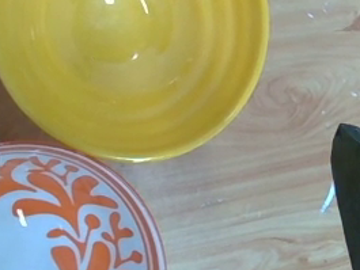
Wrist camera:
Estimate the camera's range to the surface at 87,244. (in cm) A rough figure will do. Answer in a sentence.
The camera is 26 cm from the surface at 87,244.
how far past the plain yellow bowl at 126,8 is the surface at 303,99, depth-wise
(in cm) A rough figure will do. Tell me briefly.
About 6 cm.
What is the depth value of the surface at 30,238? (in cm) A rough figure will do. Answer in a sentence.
I'd say 26 cm.
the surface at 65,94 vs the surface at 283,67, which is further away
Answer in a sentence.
That would be the surface at 283,67.
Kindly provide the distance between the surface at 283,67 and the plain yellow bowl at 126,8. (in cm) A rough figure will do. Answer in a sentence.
My estimate is 10 cm.
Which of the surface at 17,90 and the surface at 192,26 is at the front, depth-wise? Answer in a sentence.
That's the surface at 17,90.
